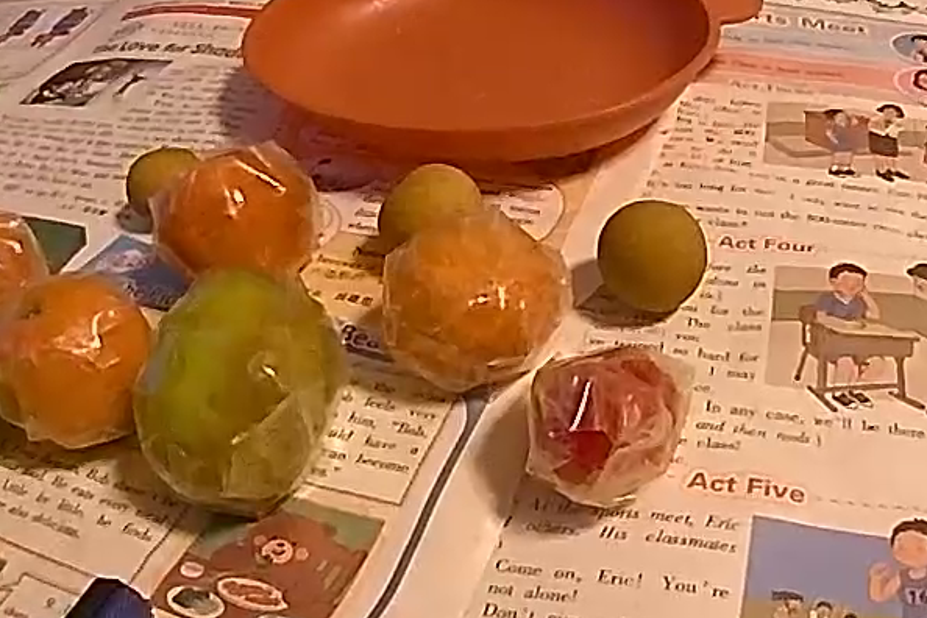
How wide does the wrapped fruit at 236,392 measure (cm)? Round it. -> 4 cm
Depth reading at the wrapped fruit at 236,392 (cm)? Round it. -> 17 cm
How far is the wrapped fruit at 236,392 away from the orange plate at 478,49 (cm)? Round it. -> 19 cm
What depth would a depth sensor at the camera report for the orange plate at 478,49 (cm)? Round it. -> 32 cm
